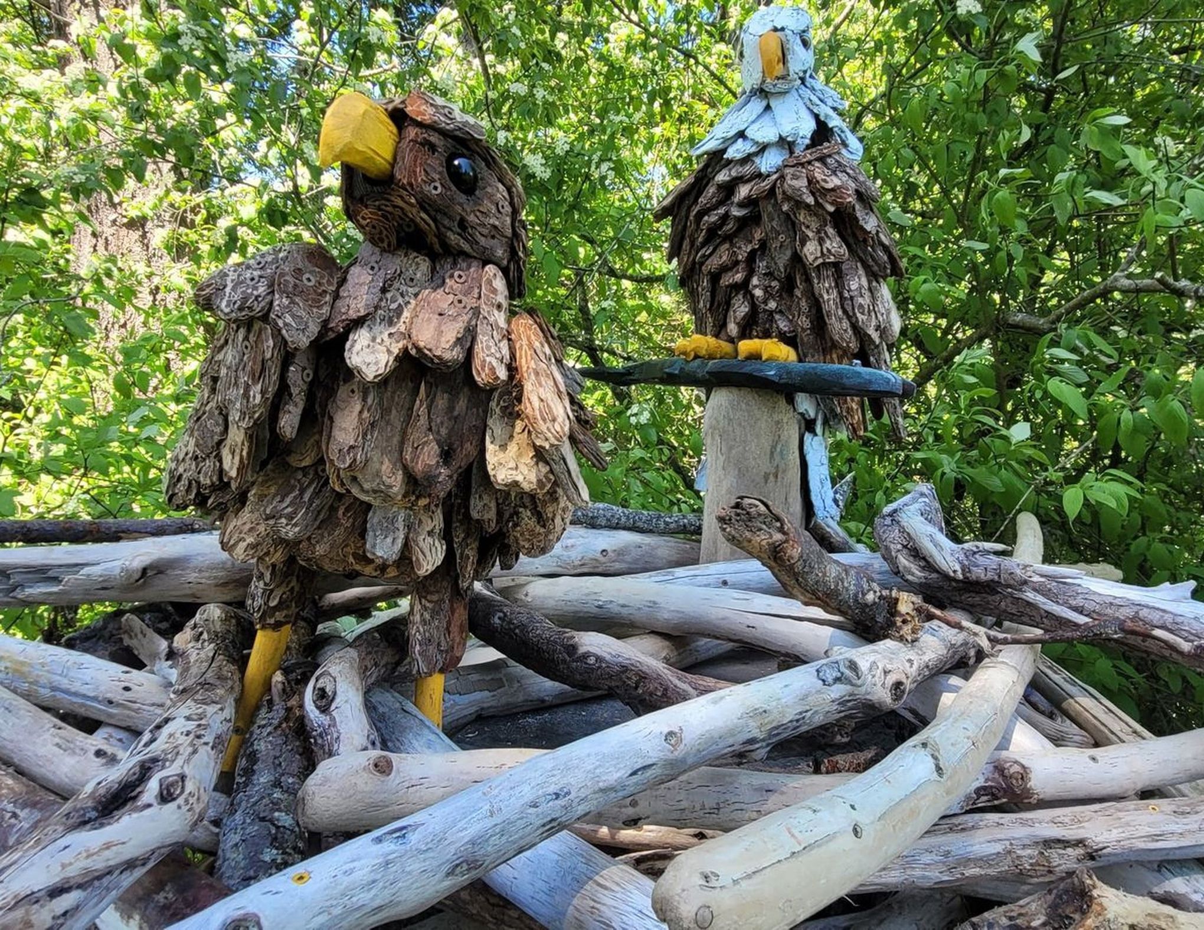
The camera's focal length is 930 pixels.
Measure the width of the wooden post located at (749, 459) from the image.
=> Approximately 6.6 inches
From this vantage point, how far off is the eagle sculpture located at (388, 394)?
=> Approximately 40.7 inches
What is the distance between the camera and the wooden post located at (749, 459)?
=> Approximately 63.5 inches
